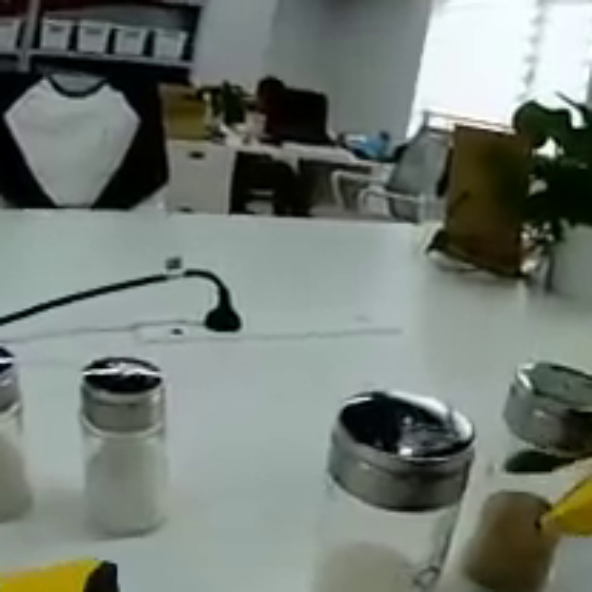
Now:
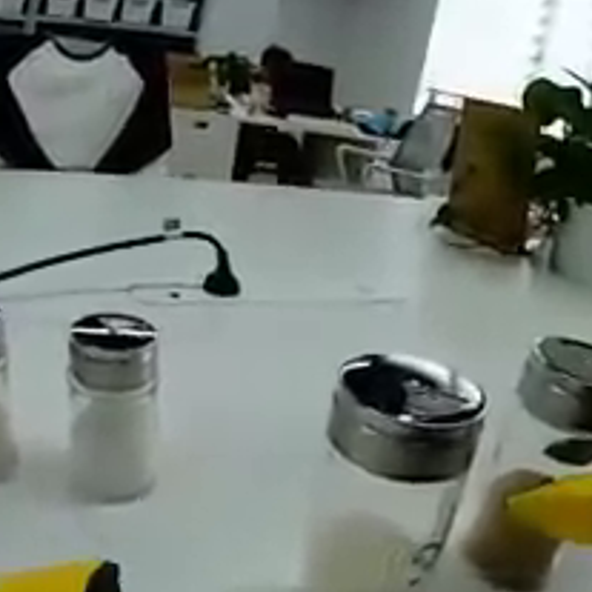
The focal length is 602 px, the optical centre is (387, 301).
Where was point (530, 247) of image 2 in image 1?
[526, 269]
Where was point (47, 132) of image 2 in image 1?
[45, 170]
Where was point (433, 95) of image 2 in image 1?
[426, 118]
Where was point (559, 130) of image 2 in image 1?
[550, 151]
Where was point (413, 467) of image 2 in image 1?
[408, 499]
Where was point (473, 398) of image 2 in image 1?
[464, 431]
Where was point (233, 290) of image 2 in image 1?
[234, 326]
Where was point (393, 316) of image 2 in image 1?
[392, 346]
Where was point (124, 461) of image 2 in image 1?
[135, 498]
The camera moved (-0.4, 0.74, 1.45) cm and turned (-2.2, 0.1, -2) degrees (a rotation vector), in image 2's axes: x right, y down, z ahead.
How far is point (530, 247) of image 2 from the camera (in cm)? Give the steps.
Match in image 1: (526, 269)
Lens distortion: small
Without the rotation = (526, 269) rotated by (2.2, -0.1, 2) degrees = (527, 251)
Shift in y = 251 - 247 = 4 px, too small to triangulate
Depth ≈ 105.9 cm
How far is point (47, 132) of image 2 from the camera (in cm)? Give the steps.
Match in image 1: (45, 170)
Lens distortion: too large to triangulate
Depth ≈ 104.9 cm
